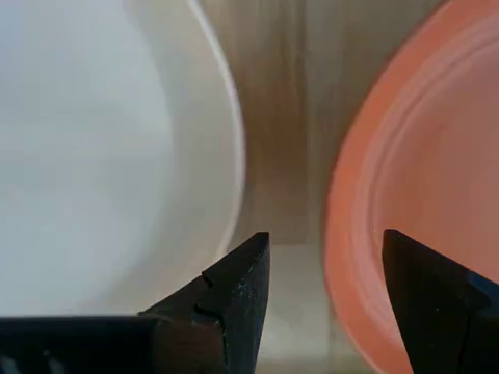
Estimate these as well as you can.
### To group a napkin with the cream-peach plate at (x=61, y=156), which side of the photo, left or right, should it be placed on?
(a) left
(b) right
(a)

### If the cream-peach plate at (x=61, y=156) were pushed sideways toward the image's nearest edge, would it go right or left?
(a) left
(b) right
(a)

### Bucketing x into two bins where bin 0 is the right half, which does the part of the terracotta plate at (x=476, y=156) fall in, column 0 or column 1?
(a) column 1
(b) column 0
(b)

